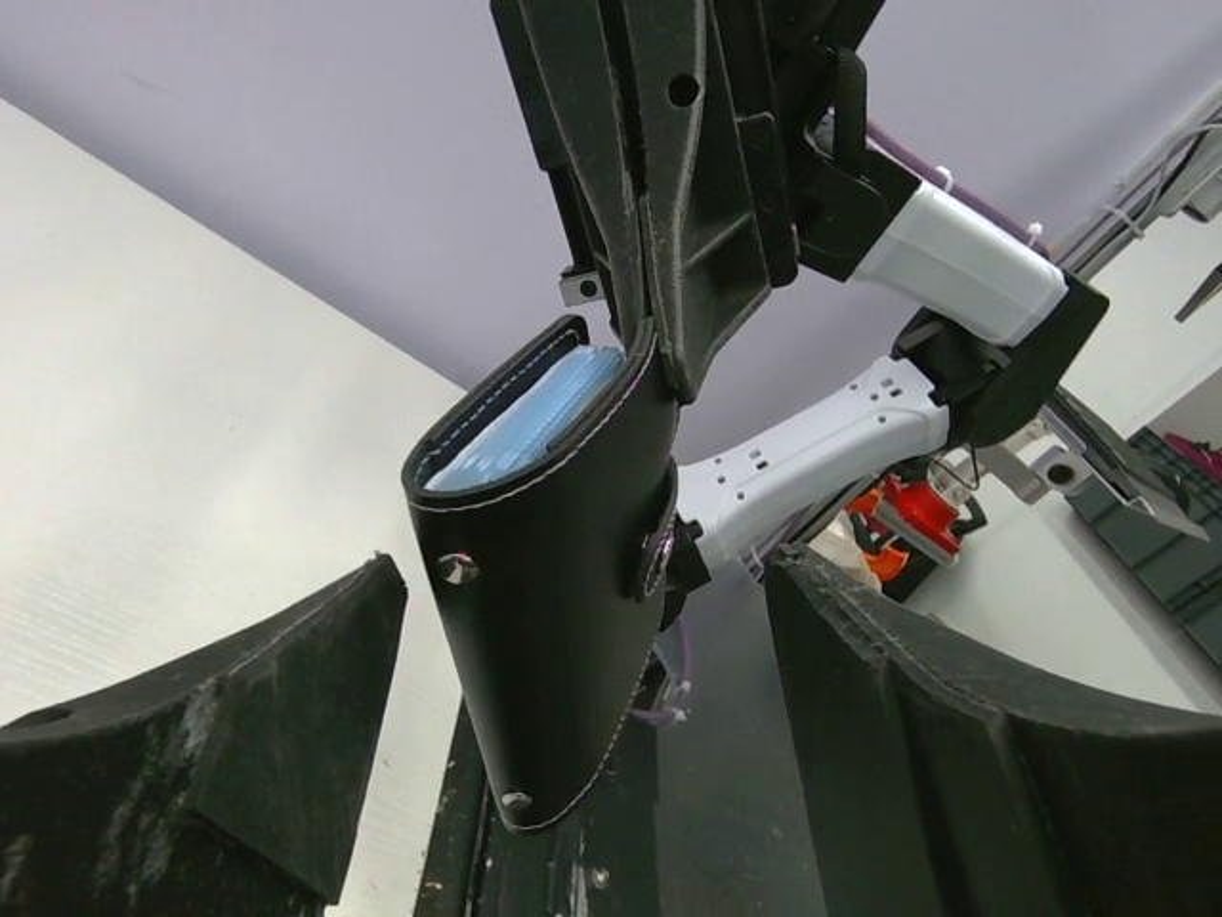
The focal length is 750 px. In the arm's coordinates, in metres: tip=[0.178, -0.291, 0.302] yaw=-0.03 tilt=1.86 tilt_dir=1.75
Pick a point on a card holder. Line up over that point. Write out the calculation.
Card holder: at (545, 558)
Going straight down, the gripper lands at: (583, 561)
Offset right in the image ≈ -0.010 m
Offset up in the image ≈ -0.010 m
Image right, in the arm's axes = (cos(yaw), sin(yaw)) = (cos(-0.03), sin(-0.03)) = (1.000, -0.030)
Image up, in the arm's axes = (-sin(yaw), cos(yaw)) = (0.030, 1.000)
Move = offset right × image right + offset up × image up = -0.010 × (1.000, -0.030) + (-0.010) × (0.030, 1.000) = (-0.010, -0.010) m
Target = tip + move = (0.178, -0.291) + (-0.010, -0.010) = (0.168, -0.301) m
Distance to move = √((-0.010)² + (-0.010)²) = 0.014 m
Lined up before the move (within 0.02 m)? 0.014 < 0.02, so yes
